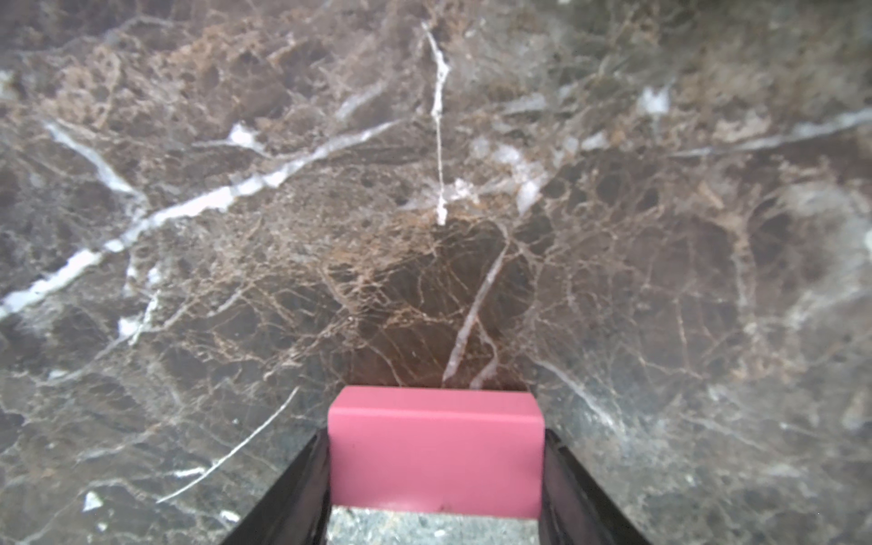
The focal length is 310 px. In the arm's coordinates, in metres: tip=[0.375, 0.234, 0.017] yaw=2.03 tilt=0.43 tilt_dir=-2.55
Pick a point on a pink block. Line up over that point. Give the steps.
Pink block: pixel (428, 449)
Where the gripper would land: (434, 447)
Error right in the picture ~ -0.002 m
Error up in the picture ~ 0.005 m
Picture right, in the arm's axes = (cos(yaw), sin(yaw)) = (cos(2.03), sin(2.03)) = (-0.443, 0.896)
Picture up, in the arm's axes = (-sin(yaw), cos(yaw)) = (-0.896, -0.443)
Move = error right * picture right + error up * picture up = -0.002 * (-0.443, 0.896) + 0.005 * (-0.896, -0.443) = (-0.004, -0.004) m
New position = tip + move = (0.375, 0.234) + (-0.004, -0.004) = (0.371, 0.230) m
Distance to move = sqrt((-0.004)**2 + (-0.004)**2) = 0.006 m
Lined up to begin with (within 0.02 m)? 0.006 < 0.02, so yes
